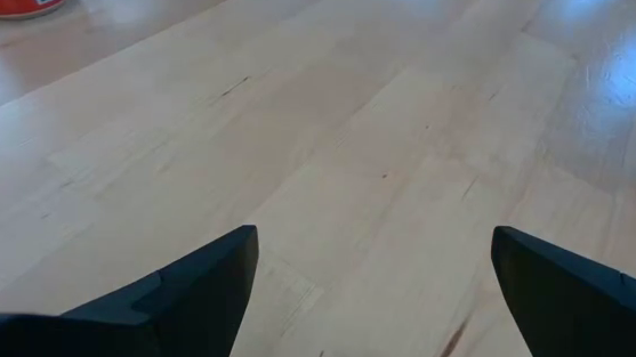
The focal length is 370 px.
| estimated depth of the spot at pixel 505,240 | 9.7 centimetres. |
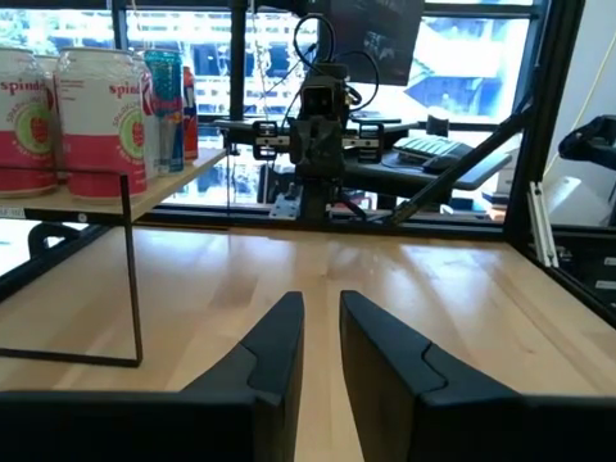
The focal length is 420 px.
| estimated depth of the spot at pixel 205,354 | 39.2 centimetres. |
